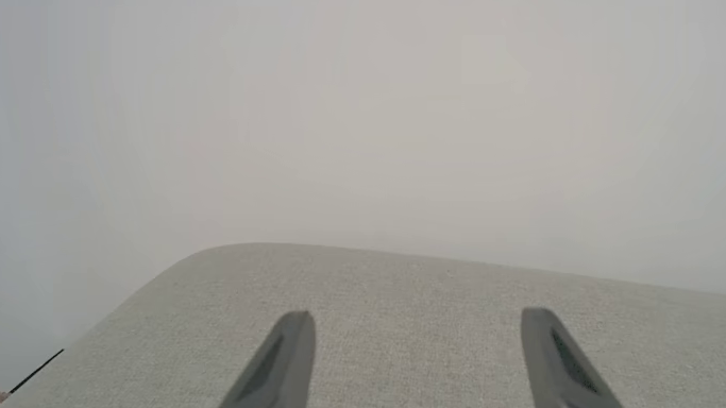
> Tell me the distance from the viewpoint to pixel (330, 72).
approx. 62.5 centimeters
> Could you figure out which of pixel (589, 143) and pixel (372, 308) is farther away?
pixel (589, 143)
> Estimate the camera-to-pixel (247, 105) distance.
approx. 65.5 centimeters
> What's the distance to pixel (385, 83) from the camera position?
approx. 62.1 centimeters
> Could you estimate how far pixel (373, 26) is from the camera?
approx. 59.8 centimeters
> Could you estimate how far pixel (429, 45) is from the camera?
approx. 59.7 centimeters
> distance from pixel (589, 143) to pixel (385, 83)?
approx. 25.4 centimeters
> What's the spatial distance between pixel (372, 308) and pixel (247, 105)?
approx. 36.7 centimeters
